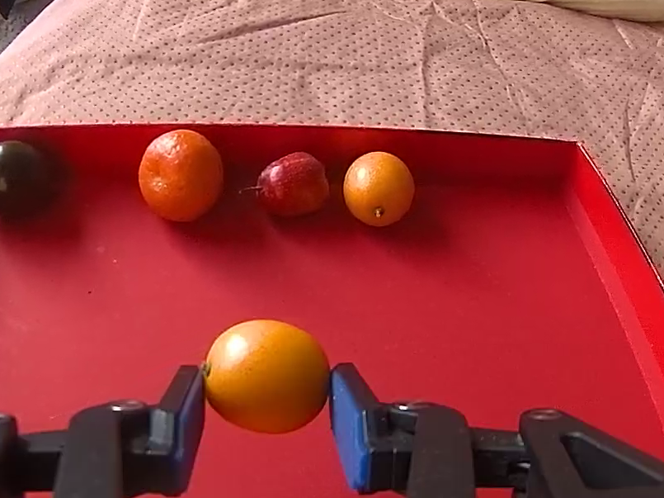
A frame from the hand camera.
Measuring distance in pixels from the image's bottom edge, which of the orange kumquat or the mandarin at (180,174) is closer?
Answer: the orange kumquat
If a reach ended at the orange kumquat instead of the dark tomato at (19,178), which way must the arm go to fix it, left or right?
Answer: left
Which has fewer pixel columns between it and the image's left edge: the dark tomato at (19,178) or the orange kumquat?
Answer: the dark tomato
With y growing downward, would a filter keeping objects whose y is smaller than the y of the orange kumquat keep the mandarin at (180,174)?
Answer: yes
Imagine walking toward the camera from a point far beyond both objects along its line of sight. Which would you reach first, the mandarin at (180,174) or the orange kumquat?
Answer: the mandarin
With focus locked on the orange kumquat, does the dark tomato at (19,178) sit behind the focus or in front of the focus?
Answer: behind the focus
